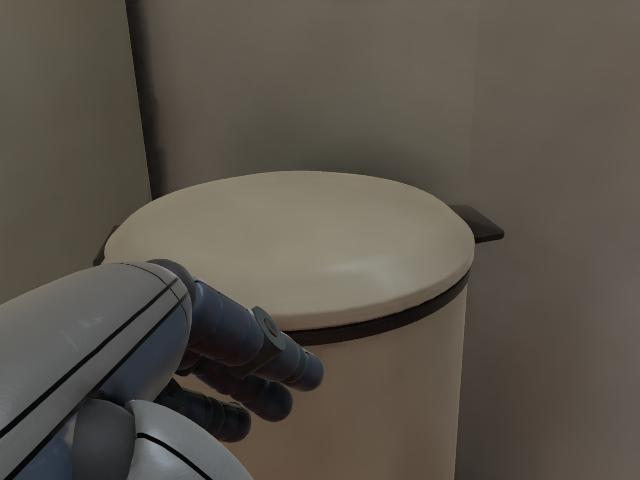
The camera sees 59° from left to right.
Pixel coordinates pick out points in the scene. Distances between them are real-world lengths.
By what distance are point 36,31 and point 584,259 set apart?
47.8 cm

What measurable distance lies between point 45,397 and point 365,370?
24.5 centimetres

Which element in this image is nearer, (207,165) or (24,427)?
(24,427)

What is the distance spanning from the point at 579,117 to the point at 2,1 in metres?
0.443

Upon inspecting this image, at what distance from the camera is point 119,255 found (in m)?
0.337

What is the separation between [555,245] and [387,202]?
189mm

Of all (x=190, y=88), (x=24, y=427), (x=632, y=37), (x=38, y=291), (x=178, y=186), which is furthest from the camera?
(x=178, y=186)

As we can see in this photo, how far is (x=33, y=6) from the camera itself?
0.448 m

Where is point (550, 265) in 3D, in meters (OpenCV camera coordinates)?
(0.194, 0.022, 0.481)

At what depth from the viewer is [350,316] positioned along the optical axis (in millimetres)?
287

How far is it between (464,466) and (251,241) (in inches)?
15.82

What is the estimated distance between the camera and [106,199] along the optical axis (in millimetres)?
542

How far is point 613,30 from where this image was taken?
16.05 inches

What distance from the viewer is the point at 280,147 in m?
0.553

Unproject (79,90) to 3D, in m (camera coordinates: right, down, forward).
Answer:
(-0.210, -0.131, 0.498)

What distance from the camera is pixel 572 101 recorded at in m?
0.433

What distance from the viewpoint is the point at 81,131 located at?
506mm

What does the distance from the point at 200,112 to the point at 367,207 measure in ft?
0.964

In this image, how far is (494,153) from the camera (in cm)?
47.0

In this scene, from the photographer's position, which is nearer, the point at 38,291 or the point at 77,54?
the point at 38,291

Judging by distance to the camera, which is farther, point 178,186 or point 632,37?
point 178,186

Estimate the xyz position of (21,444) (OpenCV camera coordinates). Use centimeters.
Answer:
(-3.4, 2.3, 6.4)

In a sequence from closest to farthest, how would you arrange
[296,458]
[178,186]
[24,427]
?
[24,427], [296,458], [178,186]
